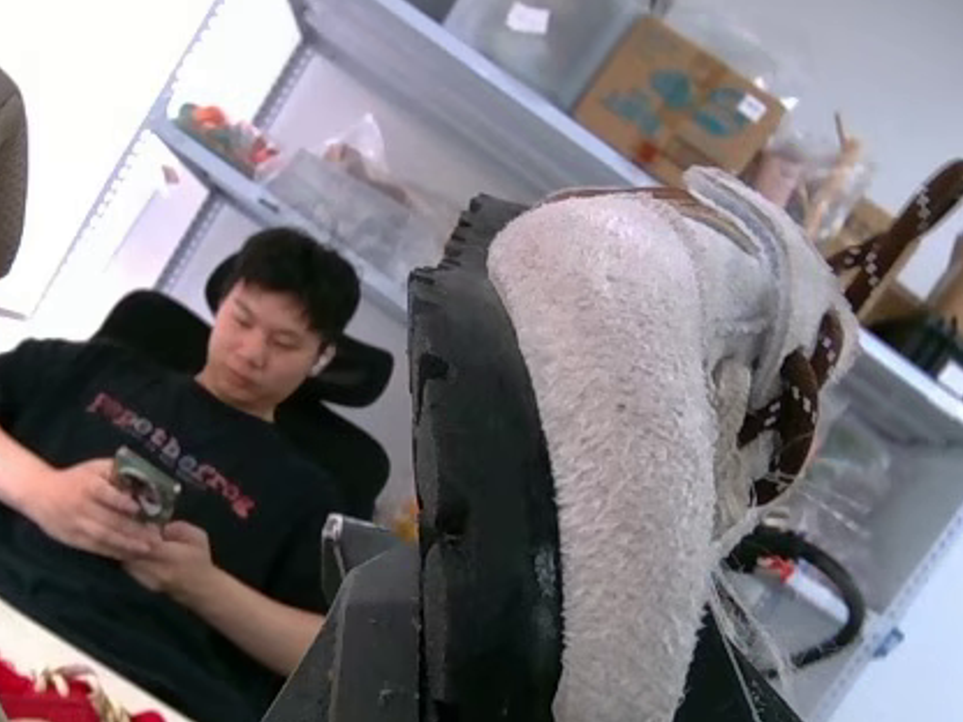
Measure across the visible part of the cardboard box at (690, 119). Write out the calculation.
Actual size ≈ 25.7 cm
Edges: (607, 62), (748, 160)
Size in the image = √((748 − 607)² + (160 − 62)²) = 172 px
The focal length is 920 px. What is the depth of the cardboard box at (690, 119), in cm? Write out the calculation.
Distance = focal length × actual size / size in the image = 920 × 25.7 / 172 = 137.5 cm
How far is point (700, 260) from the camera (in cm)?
8.7
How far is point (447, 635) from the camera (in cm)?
6.2
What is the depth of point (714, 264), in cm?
9.2
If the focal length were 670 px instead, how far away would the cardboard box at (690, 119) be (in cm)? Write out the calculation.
Distance = focal length × actual size / size in the image = 670 × 25.7 / 172 = 100.1 cm
